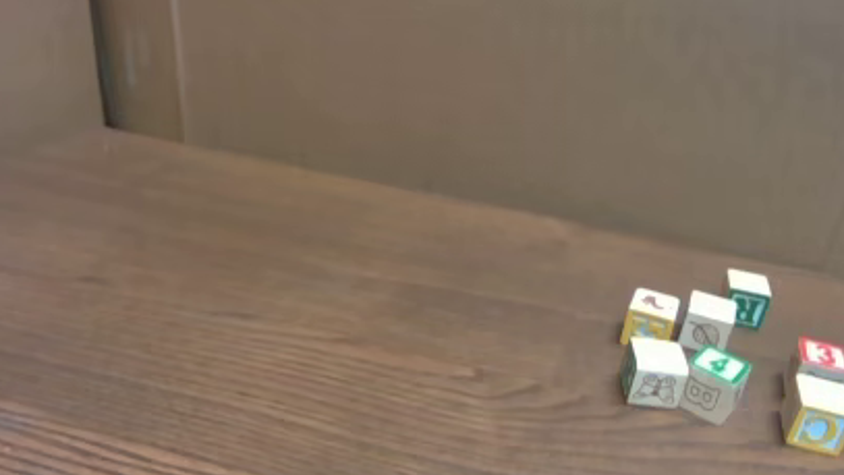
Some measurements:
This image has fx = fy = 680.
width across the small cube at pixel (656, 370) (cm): 3.6
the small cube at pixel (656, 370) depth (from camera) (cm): 38.6
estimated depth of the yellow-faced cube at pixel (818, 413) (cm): 37.2
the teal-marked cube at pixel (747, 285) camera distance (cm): 48.8
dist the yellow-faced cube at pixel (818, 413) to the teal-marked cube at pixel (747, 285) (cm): 13.7
